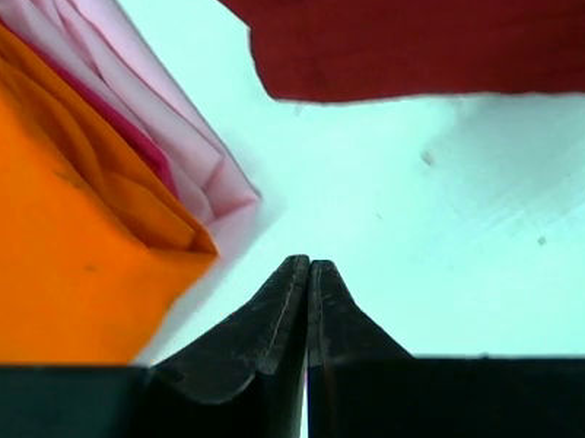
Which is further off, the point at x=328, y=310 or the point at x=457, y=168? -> The point at x=457, y=168.
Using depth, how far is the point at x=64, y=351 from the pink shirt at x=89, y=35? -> 15.8 cm.
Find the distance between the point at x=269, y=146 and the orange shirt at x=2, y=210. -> 12.6 cm.
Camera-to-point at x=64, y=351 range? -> 29.7 cm.
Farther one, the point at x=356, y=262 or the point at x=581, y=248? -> The point at x=356, y=262.
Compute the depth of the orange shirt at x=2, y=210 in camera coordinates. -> 26.9 cm.
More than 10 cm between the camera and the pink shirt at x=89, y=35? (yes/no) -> Yes.
